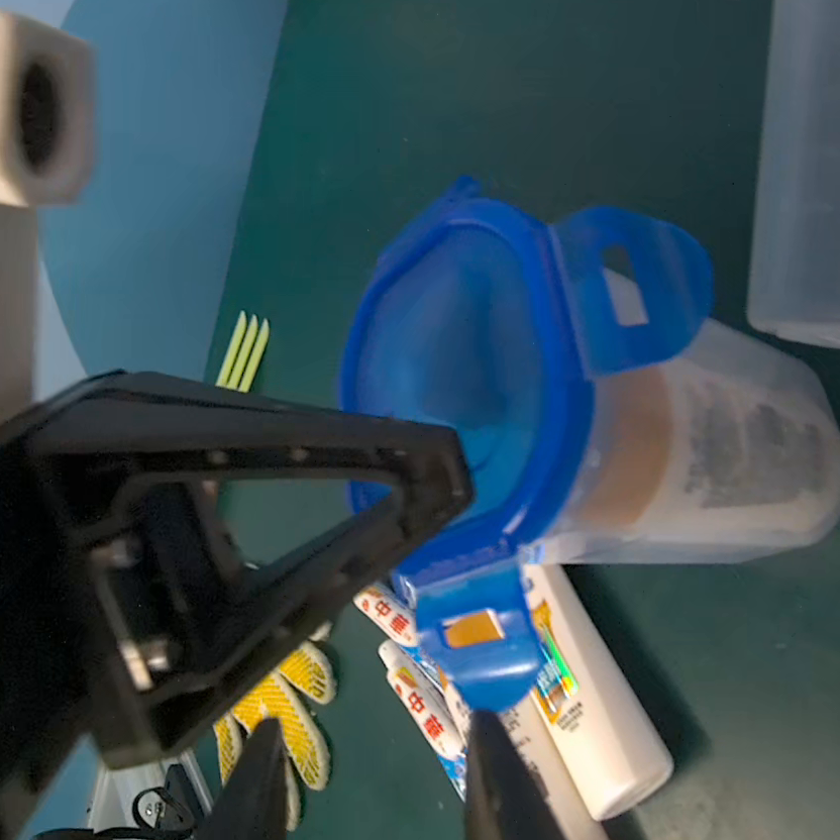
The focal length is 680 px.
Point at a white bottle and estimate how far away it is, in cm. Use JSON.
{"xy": [618, 761], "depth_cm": 23.8}
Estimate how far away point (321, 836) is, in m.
0.411
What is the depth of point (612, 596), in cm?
27.6
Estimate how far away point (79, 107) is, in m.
0.137
